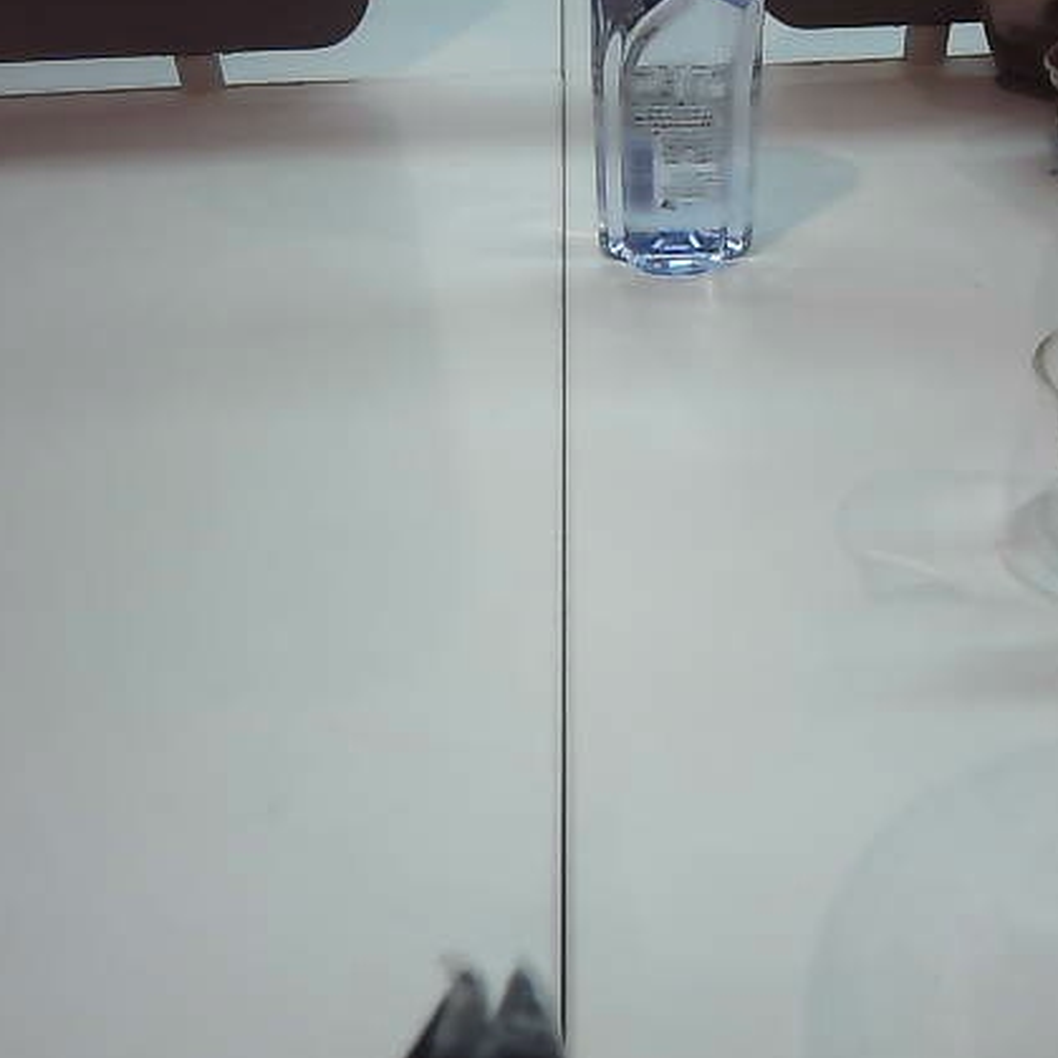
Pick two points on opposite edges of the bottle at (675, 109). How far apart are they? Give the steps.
True size ≈ 5.9 cm
Edge pixels: (597, 109), (756, 109)
Size in pixels = 756 − 597 = 159 px
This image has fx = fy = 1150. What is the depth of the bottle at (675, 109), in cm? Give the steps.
Distance = focal length × true size / size in pixels = 1150 × 5.9 / 159 = 42.7 cm
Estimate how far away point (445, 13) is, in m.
0.749
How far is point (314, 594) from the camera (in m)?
0.306
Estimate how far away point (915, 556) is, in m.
0.311
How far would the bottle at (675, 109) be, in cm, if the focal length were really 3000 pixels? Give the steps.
Distance = focal length × true size / size in pixels = 3000 × 5.9 / 159 = 111.3 cm
